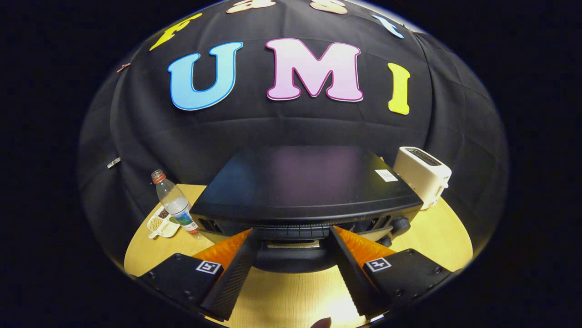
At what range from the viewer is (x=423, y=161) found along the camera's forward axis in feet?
1.04

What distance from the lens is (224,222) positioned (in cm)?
14.2

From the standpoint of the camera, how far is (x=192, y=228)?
0.24m

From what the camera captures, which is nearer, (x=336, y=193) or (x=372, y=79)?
(x=336, y=193)

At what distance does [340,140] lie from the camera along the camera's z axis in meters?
0.55

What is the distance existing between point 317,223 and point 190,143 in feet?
1.92

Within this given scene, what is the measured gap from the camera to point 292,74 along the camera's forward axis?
0.41m

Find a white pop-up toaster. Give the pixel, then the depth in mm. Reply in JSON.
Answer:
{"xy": [423, 175], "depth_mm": 309}

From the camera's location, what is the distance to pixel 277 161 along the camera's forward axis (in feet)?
0.84

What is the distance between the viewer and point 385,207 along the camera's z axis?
0.14 m

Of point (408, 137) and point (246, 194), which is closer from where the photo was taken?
point (246, 194)

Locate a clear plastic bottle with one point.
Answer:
(175, 205)

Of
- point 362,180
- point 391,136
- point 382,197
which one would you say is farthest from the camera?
point 391,136

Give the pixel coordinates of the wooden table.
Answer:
(436, 241)

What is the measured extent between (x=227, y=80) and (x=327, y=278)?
2.242 feet

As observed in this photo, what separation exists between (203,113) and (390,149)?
81.8 cm

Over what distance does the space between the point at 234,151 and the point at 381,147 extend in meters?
0.63

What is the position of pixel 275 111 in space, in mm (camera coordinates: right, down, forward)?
(-66, -228, 472)

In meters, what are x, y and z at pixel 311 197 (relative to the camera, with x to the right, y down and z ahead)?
(0.018, 0.036, 0.167)

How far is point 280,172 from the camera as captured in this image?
8.65 inches

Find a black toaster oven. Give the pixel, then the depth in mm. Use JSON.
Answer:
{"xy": [309, 187], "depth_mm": 185}
